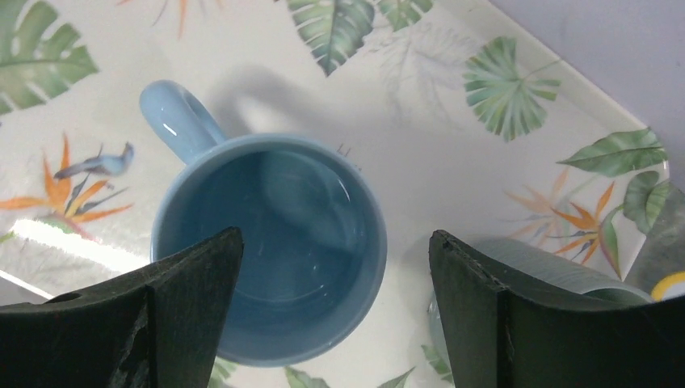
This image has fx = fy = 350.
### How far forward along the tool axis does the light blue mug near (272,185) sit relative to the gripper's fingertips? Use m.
~0.053m

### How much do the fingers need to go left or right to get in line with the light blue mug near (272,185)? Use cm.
left 3.9cm

